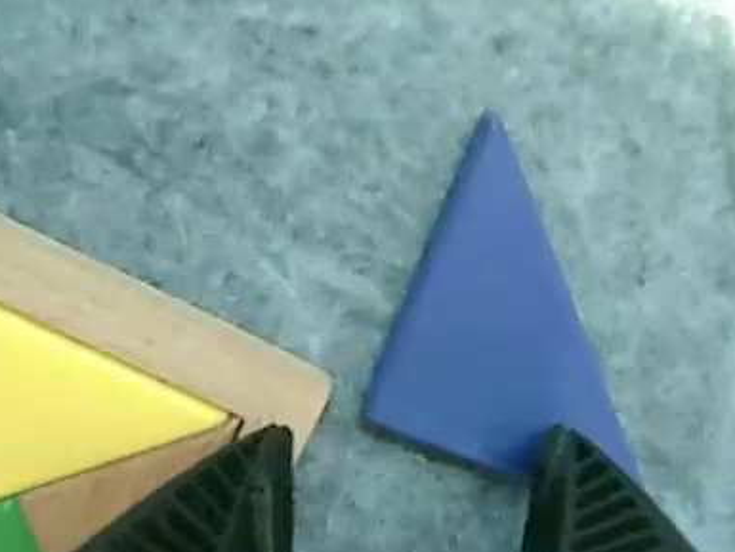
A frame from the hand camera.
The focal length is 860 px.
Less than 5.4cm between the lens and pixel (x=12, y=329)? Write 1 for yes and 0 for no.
0
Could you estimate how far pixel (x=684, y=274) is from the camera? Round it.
13cm.
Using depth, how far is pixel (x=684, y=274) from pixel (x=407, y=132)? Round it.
5cm.
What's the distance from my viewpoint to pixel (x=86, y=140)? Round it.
13cm.
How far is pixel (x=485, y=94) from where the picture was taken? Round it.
13cm.
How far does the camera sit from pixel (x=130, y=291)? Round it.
12cm.
